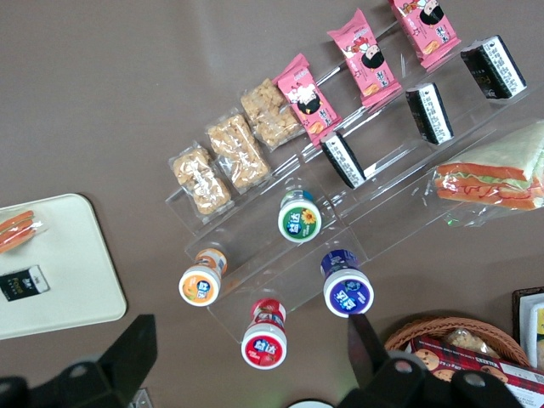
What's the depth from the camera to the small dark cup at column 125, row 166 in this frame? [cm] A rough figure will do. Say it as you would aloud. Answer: Not in view
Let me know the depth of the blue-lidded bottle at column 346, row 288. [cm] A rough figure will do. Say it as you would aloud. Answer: Thirty-seven centimetres
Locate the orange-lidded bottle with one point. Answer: column 201, row 283
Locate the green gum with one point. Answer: column 299, row 218
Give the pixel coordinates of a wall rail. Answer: No wall rail visible
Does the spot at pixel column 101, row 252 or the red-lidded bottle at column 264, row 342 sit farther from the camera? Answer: The spot at pixel column 101, row 252
